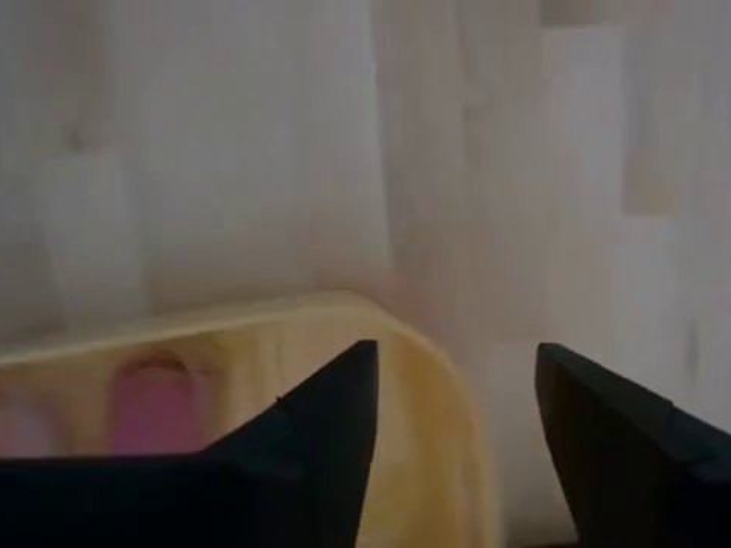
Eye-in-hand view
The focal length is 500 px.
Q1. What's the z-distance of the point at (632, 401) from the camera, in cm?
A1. 7.2 centimetres.

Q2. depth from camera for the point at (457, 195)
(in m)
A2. 0.259 metres.

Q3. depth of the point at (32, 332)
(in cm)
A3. 27.0 centimetres.

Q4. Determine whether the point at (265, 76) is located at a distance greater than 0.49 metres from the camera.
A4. No.

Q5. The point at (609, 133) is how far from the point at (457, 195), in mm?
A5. 89 millimetres.

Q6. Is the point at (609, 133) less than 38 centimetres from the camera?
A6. Yes.

